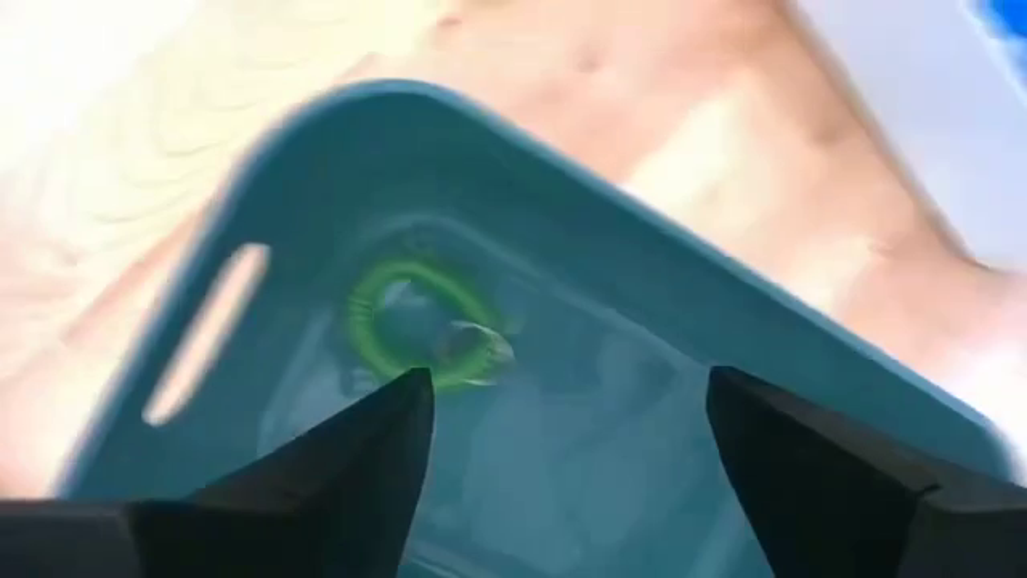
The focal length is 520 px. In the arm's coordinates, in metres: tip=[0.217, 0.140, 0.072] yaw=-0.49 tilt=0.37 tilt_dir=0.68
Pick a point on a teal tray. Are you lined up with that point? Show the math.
Teal tray: at (469, 262)
Where the gripper would land: (517, 349)
Gap right in the image ≈ -0.017 m
Gap up in the image ≈ 0.030 m
Image right, in the arm's axes = (cos(yaw), sin(yaw)) = (cos(-0.49), sin(-0.49)) = (0.882, -0.471)
Image up, in the arm's axes = (-sin(yaw), cos(yaw)) = (0.471, 0.882)
Move = gap right × image right + gap up × image up = -0.017 × (0.882, -0.471) + 0.030 × (0.471, 0.882) = (-0.001, 0.034) m
Goal = tip + move = (0.217, 0.140) + (-0.001, 0.034) = (0.216, 0.174) m
Length of the move = √((-0.001)² + 0.034²) = 0.034 m
Lined up (within 0.02 m)? 0.034 ≥ 0.02, so no
